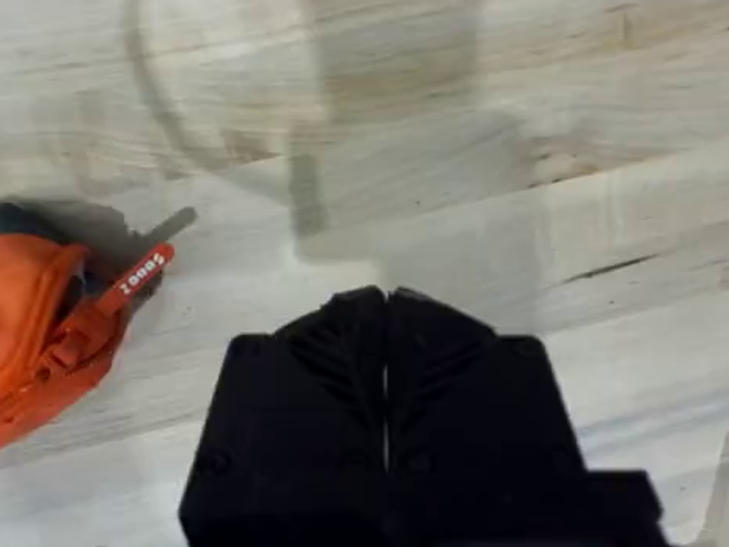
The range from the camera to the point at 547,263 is 12.1 inches.
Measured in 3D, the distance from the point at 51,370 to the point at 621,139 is 10.7 inches.
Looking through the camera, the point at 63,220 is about 10.6 inches away.
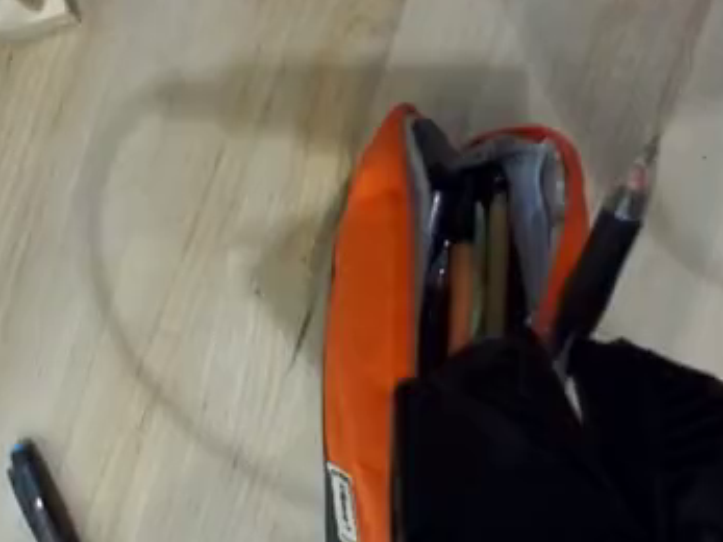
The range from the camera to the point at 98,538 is 14.6 inches.
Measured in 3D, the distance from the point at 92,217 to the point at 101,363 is 2.8 inches.
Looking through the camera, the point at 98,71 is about 14.2 inches away.
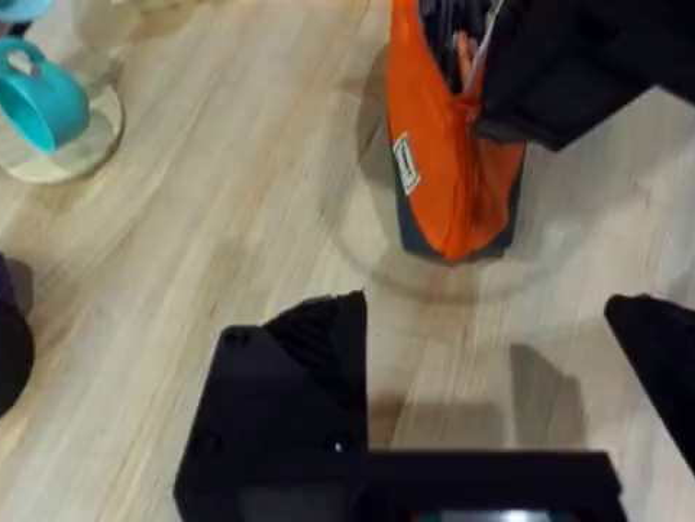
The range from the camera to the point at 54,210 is 16.0 inches.
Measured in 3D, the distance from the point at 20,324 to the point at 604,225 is 16.2 inches.
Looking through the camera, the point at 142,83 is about 17.3 inches away.
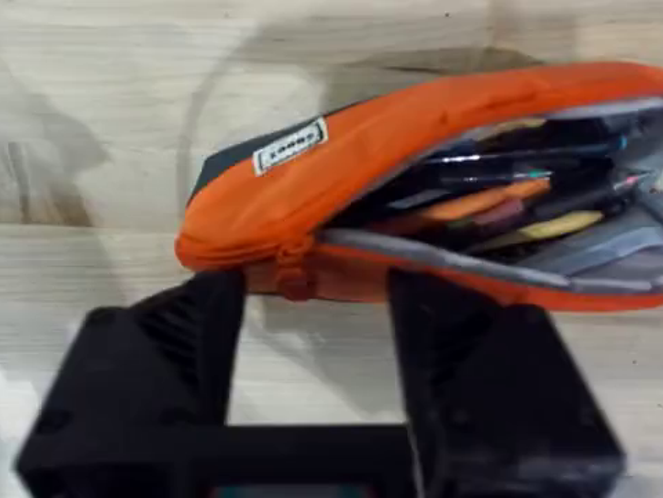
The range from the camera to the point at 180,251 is 8.9 inches.
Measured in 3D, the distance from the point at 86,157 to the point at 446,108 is 7.7 inches.
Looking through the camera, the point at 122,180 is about 10.7 inches away.
